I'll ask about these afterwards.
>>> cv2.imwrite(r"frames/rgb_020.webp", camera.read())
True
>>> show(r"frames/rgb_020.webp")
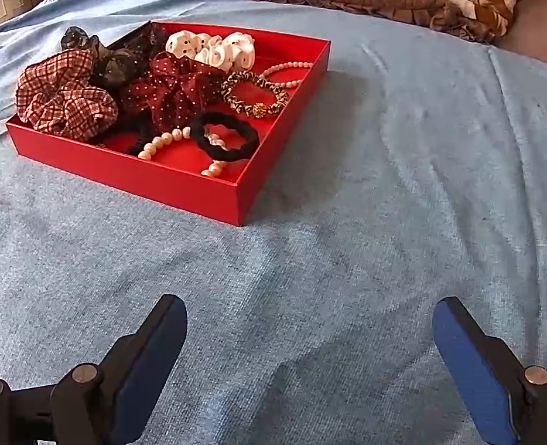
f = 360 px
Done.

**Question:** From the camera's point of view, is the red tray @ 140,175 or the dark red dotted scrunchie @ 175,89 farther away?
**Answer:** the dark red dotted scrunchie

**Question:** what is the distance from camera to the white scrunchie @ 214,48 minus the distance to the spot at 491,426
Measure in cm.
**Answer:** 26.6 cm

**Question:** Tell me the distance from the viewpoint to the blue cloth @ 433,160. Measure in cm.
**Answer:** 26.9 cm

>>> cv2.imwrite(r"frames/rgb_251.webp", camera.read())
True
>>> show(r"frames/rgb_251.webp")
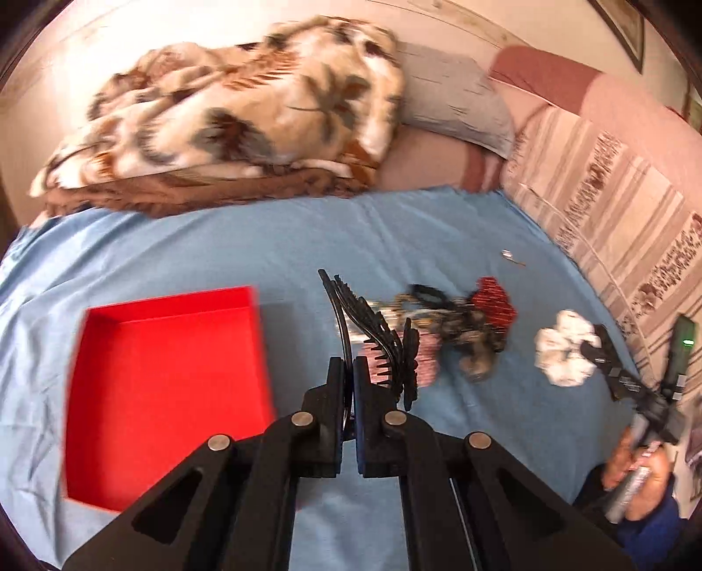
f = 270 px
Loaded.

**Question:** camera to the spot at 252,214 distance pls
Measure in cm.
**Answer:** 43.9 cm

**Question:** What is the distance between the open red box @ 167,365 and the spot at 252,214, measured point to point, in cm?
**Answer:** 29.9 cm

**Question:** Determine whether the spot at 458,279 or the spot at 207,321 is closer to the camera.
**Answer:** the spot at 207,321

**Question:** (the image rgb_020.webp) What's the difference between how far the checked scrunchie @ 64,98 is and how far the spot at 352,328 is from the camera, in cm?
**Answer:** 7.4 cm

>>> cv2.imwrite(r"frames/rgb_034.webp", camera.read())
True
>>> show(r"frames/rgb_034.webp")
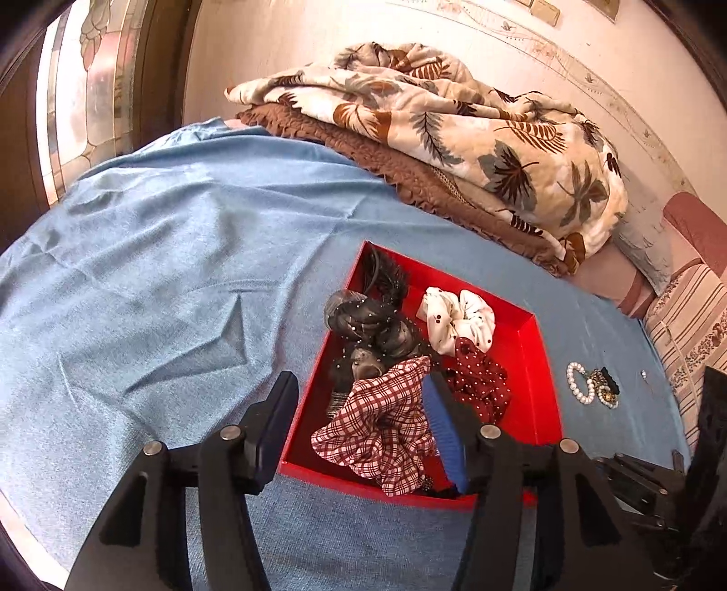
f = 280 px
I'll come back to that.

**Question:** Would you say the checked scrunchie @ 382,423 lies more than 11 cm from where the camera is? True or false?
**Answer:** true

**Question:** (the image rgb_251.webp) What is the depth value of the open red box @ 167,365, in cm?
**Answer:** 23.6 cm

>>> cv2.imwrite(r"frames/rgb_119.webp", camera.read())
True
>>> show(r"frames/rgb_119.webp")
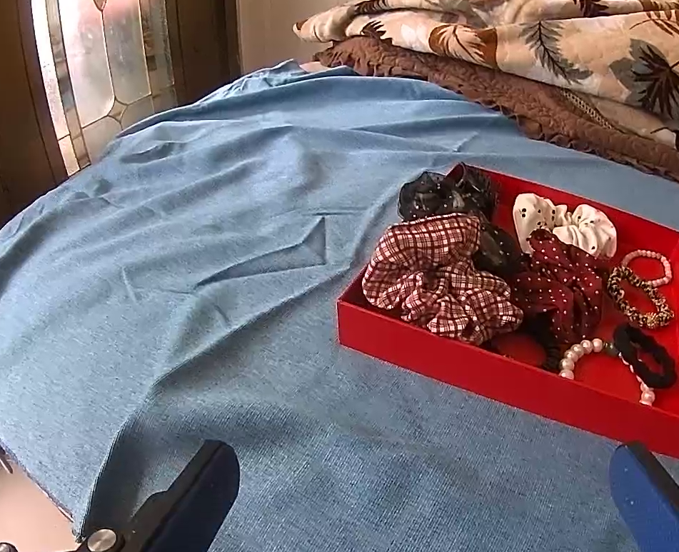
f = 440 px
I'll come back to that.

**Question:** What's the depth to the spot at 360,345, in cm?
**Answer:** 26.7 cm

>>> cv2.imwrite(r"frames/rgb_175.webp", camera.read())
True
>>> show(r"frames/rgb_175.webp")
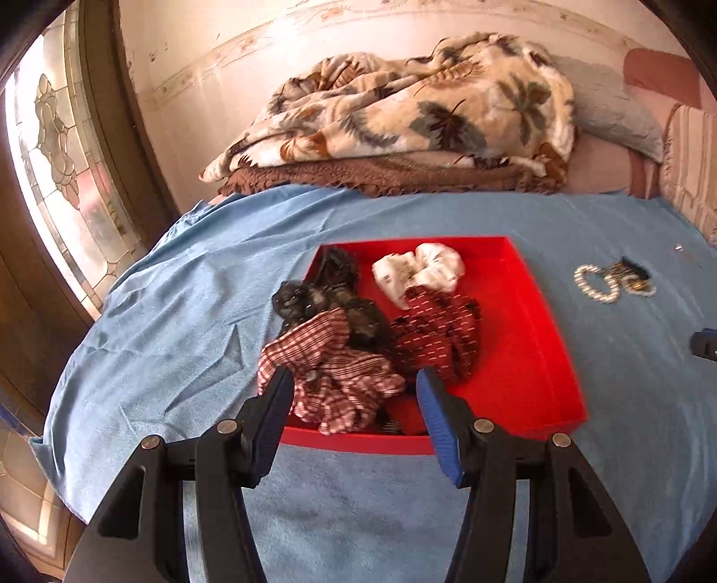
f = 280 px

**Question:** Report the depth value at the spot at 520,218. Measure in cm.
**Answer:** 38.4 cm

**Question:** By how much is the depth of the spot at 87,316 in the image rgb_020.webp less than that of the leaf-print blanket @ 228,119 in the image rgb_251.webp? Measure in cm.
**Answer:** 16.1 cm

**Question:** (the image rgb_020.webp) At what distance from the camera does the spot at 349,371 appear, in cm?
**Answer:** 16.1 cm

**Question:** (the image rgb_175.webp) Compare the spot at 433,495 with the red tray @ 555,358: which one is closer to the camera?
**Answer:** the spot at 433,495

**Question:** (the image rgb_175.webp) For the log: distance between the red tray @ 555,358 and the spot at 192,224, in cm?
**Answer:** 72.3 cm

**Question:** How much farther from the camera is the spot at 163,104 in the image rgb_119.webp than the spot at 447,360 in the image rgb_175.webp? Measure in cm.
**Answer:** 84.1 cm

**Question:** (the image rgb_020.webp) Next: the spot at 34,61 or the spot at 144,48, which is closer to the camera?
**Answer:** the spot at 144,48

